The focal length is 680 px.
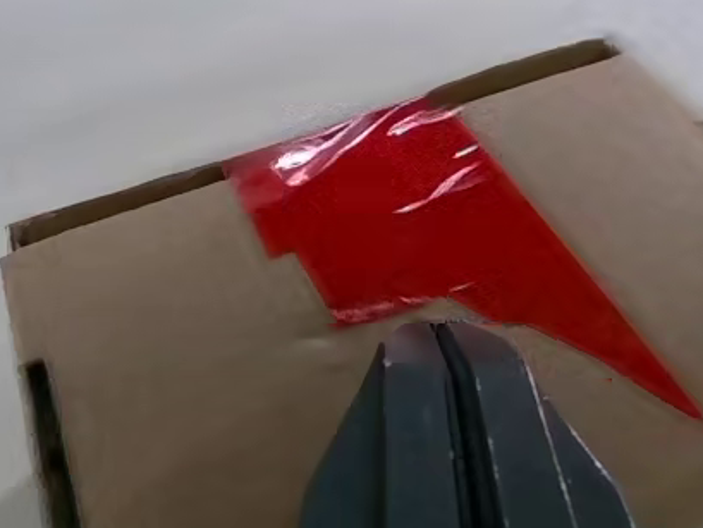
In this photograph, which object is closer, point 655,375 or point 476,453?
point 476,453

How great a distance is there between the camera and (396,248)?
0.122 metres

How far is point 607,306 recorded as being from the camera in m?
0.115

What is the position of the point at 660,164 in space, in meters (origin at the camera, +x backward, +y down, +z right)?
(-0.135, -0.020, 0.063)

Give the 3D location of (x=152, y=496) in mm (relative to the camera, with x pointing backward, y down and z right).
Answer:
(-93, 32, -27)

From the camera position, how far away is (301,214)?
5.05 inches

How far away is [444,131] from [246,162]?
4.1 cm

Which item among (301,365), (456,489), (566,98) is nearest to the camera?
(456,489)

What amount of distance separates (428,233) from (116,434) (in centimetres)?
6.3

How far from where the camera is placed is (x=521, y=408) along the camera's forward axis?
0.068 meters

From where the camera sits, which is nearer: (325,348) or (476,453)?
(476,453)

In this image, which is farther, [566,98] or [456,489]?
[566,98]

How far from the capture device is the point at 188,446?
9.8 centimetres

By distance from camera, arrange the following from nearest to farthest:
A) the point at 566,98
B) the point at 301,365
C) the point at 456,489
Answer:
the point at 456,489
the point at 301,365
the point at 566,98

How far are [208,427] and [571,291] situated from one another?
2.55 inches

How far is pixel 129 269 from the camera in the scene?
12.1 centimetres

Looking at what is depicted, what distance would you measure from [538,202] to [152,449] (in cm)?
8.2

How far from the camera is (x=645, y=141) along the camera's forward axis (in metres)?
0.139

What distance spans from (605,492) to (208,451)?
5.7 centimetres

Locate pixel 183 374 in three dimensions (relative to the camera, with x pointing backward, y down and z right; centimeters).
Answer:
(-10.7, 1.7, -2.6)

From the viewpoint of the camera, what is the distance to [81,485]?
0.096m

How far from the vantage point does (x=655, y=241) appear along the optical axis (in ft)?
0.406

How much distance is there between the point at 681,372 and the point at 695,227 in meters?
0.033
